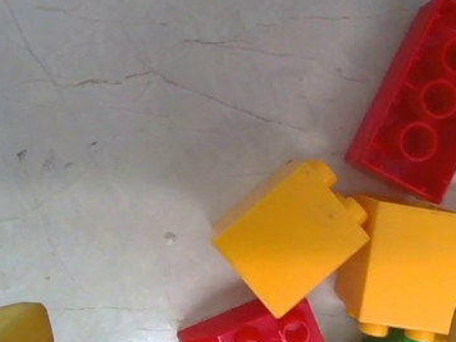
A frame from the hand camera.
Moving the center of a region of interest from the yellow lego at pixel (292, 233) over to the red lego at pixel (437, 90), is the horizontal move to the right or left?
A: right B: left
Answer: A
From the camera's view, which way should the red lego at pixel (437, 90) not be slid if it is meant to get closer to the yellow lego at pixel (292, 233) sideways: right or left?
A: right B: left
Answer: A
